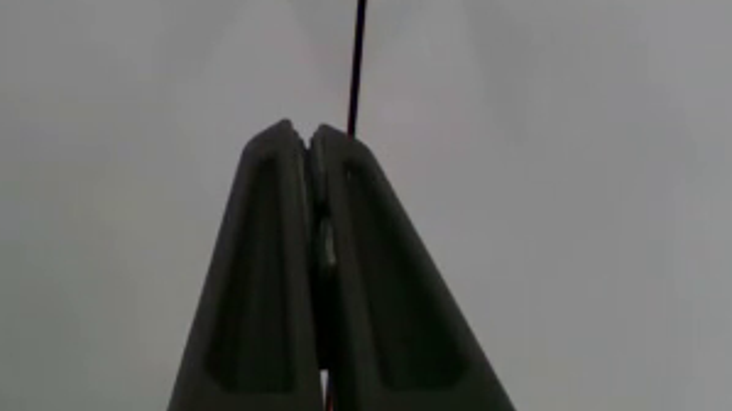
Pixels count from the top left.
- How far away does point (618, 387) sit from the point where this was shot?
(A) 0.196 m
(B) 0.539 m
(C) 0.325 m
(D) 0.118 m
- B
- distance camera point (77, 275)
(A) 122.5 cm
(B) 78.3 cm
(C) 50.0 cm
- C
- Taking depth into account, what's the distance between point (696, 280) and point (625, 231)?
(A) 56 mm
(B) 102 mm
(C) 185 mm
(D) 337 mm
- A
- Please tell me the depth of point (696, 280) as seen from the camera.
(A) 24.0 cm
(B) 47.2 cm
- B
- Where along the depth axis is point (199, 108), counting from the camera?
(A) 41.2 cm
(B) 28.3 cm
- A
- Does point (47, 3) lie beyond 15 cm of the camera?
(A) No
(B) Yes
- B
